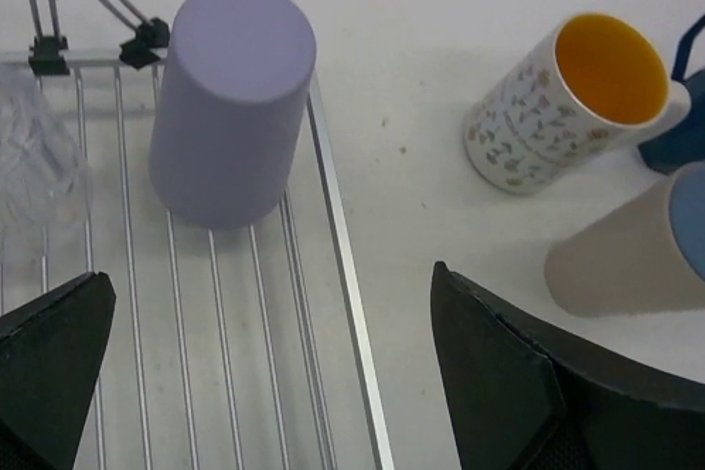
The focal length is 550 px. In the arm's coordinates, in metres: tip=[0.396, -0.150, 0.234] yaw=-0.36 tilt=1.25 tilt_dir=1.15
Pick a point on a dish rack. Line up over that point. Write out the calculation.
Dish rack: pixel (213, 446)
Spot straight below the gripper: (208, 397)
Error right in the image ~ 0.005 m
Error up in the image ~ -0.029 m
Image right, in the arm's axes = (cos(yaw), sin(yaw)) = (cos(-0.36), sin(-0.36)) = (0.936, -0.352)
Image up, in the arm's axes = (-sin(yaw), cos(yaw)) = (0.352, 0.936)
Move = error right * image right + error up * image up = 0.005 * (0.936, -0.352) + (-0.029) * (0.352, 0.936) = (-0.006, -0.029) m
New position = tip + move = (0.396, -0.150) + (-0.006, -0.029) = (0.390, -0.179) m
Distance to move = sqrt((-0.006)**2 + (-0.029)**2) = 0.030 m
Already lined up (within 0.02 m)? 0.030 >= 0.02, so no
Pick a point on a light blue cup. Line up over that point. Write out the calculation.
Light blue cup: pixel (704, 208)
Spot straight below the gripper: (208, 397)
Error right in the image ~ 0.241 m
Error up in the image ~ 0.083 m
Image right, in the arm's axes = (cos(yaw), sin(yaw)) = (cos(-0.36), sin(-0.36)) = (0.936, -0.352)
Image up, in the arm's axes = (-sin(yaw), cos(yaw)) = (0.352, 0.936)
Move = error right * image right + error up * image up = 0.241 * (0.936, -0.352) + 0.083 * (0.352, 0.936) = (0.255, -0.007) m
New position = tip + move = (0.396, -0.150) + (0.255, -0.007) = (0.651, -0.157) m
Distance to move = sqrt(0.255**2 + (-0.007)**2) = 0.255 m
Already lined up (within 0.02 m)? 0.255 >= 0.02, so no
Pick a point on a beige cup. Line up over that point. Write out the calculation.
Beige cup: pixel (591, 92)
Spot straight below the gripper: (208, 397)
Error right in the image ~ 0.255 m
Error up in the image ~ 0.207 m
Image right, in the arm's axes = (cos(yaw), sin(yaw)) = (cos(-0.36), sin(-0.36)) = (0.936, -0.352)
Image up, in the arm's axes = (-sin(yaw), cos(yaw)) = (0.352, 0.936)
Move = error right * image right + error up * image up = 0.255 * (0.936, -0.352) + 0.207 * (0.352, 0.936) = (0.312, 0.104) m
New position = tip + move = (0.396, -0.150) + (0.312, 0.104) = (0.708, -0.046) m
Distance to move = sqrt(0.312**2 + 0.104**2) = 0.329 m
Already lined up (within 0.02 m)? 0.329 >= 0.02, so no
